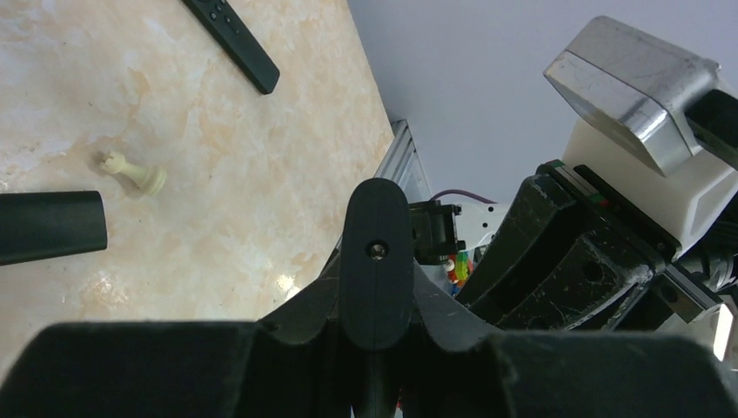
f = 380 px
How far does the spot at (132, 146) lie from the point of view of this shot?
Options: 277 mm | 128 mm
277 mm
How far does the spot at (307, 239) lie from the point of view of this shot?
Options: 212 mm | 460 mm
460 mm
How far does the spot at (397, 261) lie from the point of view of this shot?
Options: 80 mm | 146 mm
80 mm
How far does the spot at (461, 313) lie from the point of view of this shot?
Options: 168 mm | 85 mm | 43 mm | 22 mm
85 mm
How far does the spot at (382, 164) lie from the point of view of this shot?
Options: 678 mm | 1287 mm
678 mm
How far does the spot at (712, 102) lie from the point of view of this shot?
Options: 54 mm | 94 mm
94 mm
